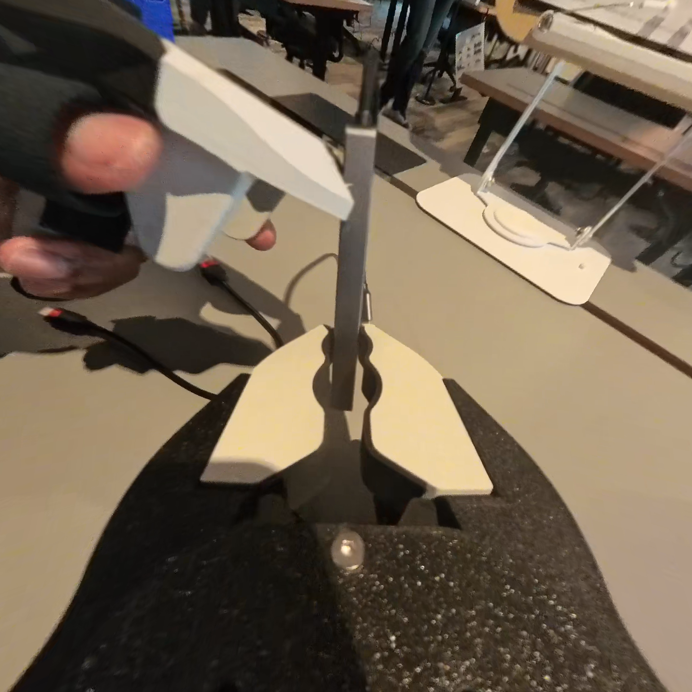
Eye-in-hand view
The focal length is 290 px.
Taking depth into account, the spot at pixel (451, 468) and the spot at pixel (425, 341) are 18 centimeters apart.
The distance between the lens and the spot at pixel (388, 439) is 7 centimeters.
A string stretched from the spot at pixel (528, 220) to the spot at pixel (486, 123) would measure 137 centimeters.
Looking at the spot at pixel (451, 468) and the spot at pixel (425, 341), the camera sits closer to the spot at pixel (451, 468).
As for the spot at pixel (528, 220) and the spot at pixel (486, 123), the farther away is the spot at pixel (486, 123).
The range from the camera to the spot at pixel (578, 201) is 254 centimeters.
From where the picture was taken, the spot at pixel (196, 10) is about 255 centimeters away.
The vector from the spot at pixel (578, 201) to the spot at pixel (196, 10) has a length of 375 centimeters.
